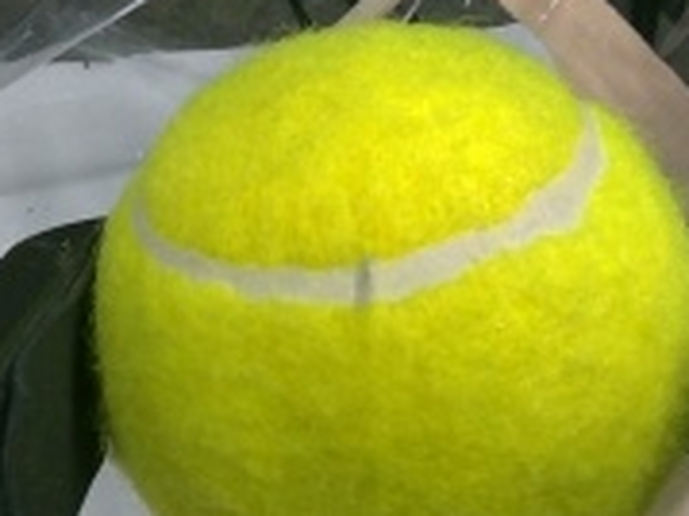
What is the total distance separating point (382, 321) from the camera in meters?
0.065

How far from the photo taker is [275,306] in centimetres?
6.7

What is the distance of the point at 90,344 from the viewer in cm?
8.4

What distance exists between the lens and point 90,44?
362 mm

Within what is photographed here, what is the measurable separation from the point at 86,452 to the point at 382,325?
0.037 m

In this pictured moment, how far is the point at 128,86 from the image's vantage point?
1.210 ft

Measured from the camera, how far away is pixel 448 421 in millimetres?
66

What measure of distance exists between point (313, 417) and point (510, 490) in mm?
17

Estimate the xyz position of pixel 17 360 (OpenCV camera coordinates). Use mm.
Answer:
(-27, 8, 68)

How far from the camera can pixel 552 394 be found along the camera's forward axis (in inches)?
2.65

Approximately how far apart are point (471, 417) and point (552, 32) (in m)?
0.253

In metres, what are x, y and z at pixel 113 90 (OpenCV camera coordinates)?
(-0.103, -0.075, 0.366)

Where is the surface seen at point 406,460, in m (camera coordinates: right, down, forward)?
(0.005, 0.016, 0.067)

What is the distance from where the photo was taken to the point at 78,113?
0.357 meters

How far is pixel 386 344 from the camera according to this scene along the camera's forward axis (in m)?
0.065
